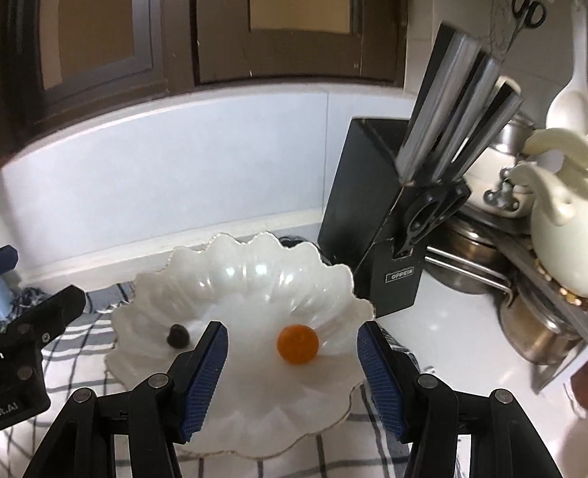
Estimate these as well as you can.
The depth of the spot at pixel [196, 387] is 7.4 cm.
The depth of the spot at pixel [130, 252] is 37.8 cm.
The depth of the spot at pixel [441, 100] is 15.3 cm.
